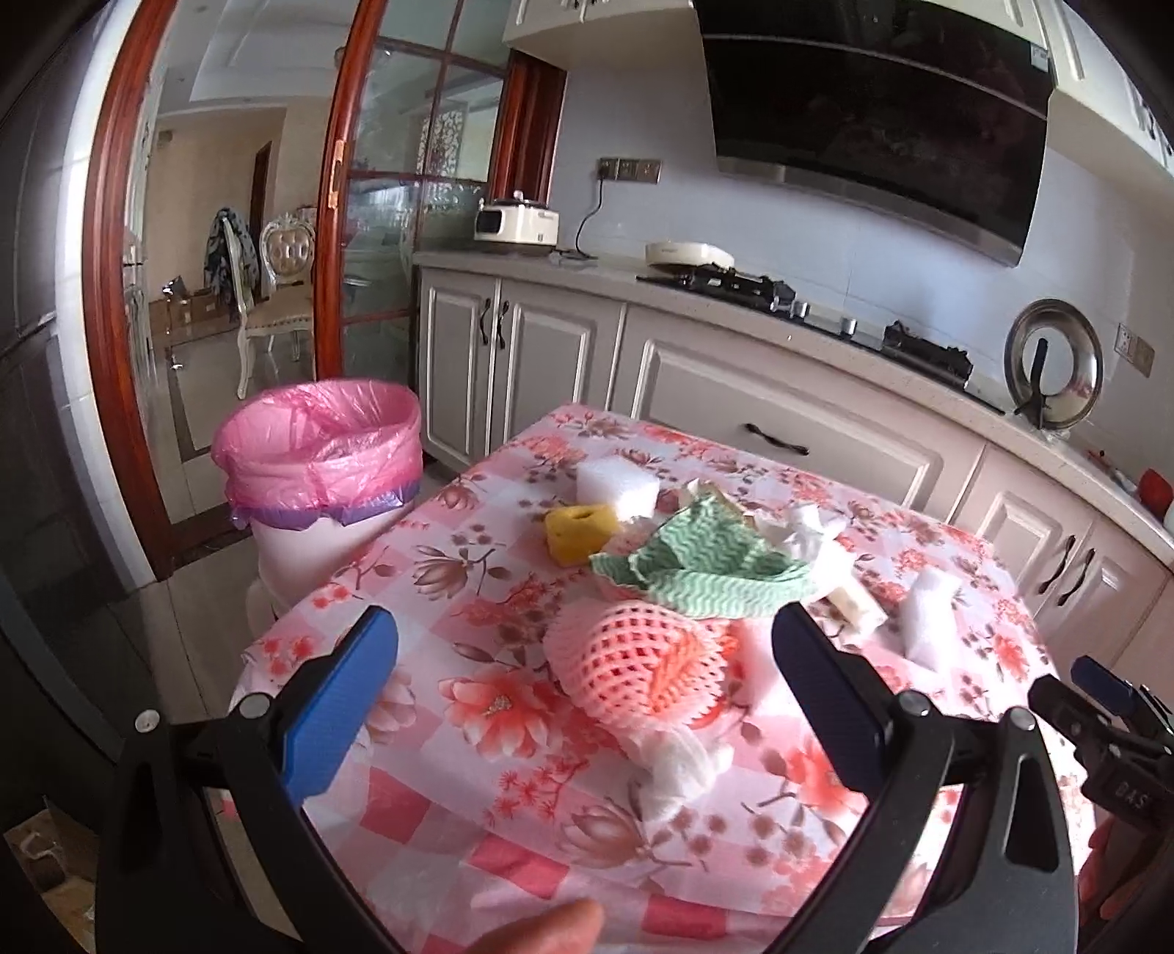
Question: Teleop here, how wide is the white foam block at (613,481) so I can set the jaws?
A. 8.3 centimetres
B. 39.8 centimetres
C. 3.8 centimetres
D. 18.2 centimetres
Answer: A

Question: Now determine: the green cloth at (719,551) or the pink flowered cloth at (478,803), which is farther from the camera?
A. the pink flowered cloth
B. the green cloth
Answer: B

